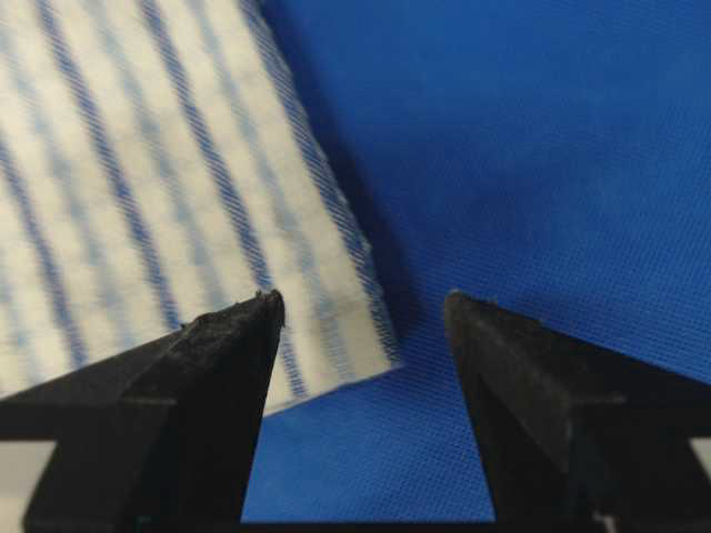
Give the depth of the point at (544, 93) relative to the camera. about 18.9 cm
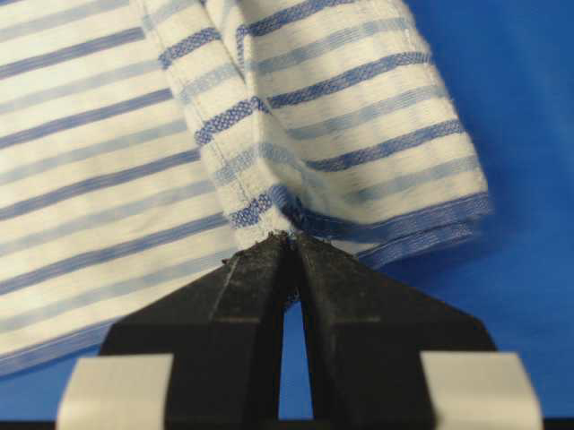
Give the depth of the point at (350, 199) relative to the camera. about 19.0 cm
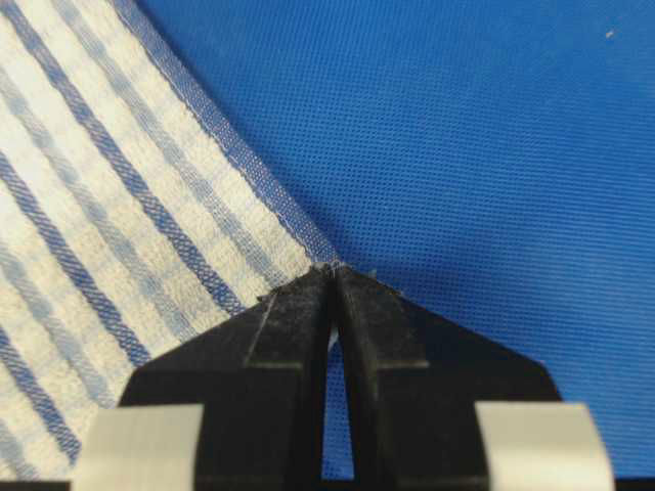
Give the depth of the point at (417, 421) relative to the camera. about 7.8 cm
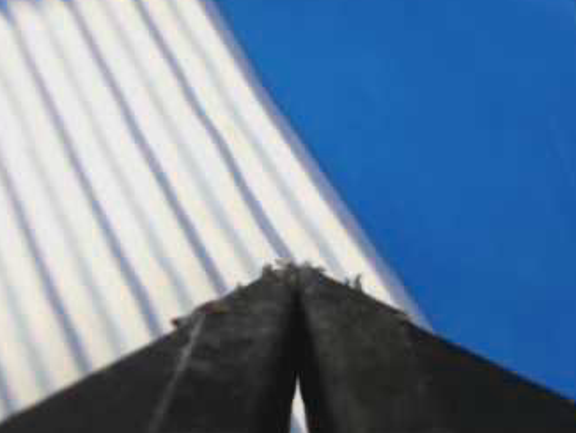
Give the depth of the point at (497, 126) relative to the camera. about 46.1 cm
